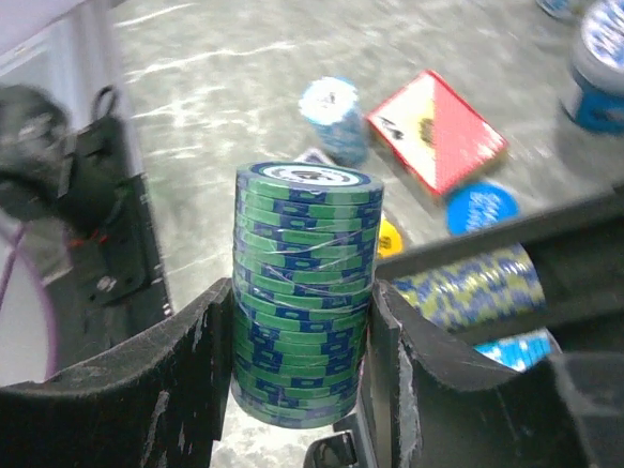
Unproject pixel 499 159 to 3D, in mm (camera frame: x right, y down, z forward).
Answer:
(140, -56, 342)

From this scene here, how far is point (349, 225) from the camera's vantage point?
11.3 centimetres

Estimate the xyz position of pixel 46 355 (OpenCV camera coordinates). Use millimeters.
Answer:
(-239, 109, 421)

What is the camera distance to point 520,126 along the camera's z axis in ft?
1.147

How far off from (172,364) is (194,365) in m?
0.013

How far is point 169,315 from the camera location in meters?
0.396

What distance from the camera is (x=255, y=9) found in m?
0.482

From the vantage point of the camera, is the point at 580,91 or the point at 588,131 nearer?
the point at 580,91

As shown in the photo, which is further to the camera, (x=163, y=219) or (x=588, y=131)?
(x=163, y=219)

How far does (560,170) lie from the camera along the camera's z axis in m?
0.330

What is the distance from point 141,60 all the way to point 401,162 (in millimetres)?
330

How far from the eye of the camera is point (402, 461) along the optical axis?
0.284 ft

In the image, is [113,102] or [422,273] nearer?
[422,273]

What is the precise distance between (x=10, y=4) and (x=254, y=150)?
0.384 m

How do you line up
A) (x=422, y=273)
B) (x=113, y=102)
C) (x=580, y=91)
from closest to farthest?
(x=422, y=273), (x=580, y=91), (x=113, y=102)

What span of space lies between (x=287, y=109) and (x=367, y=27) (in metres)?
0.107

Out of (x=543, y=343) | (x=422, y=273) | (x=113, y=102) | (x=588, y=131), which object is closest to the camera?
(x=543, y=343)

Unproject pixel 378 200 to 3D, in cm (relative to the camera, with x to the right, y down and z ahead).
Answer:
(1.7, -0.9, 11.9)

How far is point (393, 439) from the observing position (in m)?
0.098

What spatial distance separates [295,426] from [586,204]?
22.9 centimetres

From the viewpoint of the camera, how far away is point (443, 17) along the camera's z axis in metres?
0.404

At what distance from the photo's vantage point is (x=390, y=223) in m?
0.359

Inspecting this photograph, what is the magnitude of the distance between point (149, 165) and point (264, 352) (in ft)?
1.249
